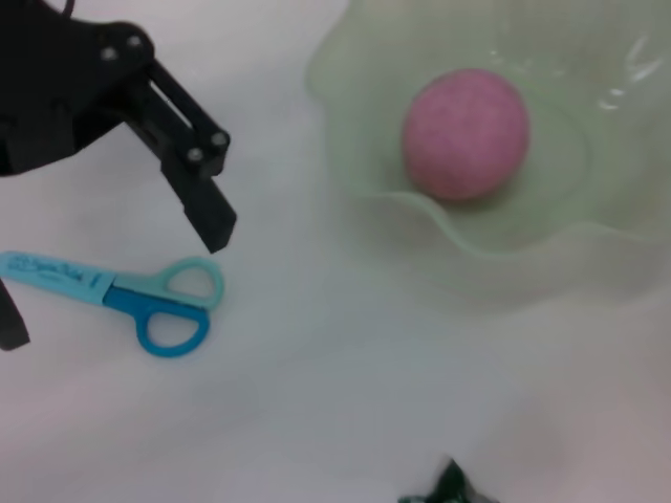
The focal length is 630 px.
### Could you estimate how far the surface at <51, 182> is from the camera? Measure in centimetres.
Its depth is about 36.8 cm.

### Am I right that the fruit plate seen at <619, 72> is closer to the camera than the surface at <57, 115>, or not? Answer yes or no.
no

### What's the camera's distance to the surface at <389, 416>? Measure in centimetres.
Its depth is about 28.2 cm.

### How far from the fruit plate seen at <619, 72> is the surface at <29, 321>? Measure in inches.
That's roughly 13.5 in.

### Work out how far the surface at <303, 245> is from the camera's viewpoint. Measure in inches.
13.2 in, roughly.

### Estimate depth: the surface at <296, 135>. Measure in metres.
It's about 0.382 m away.

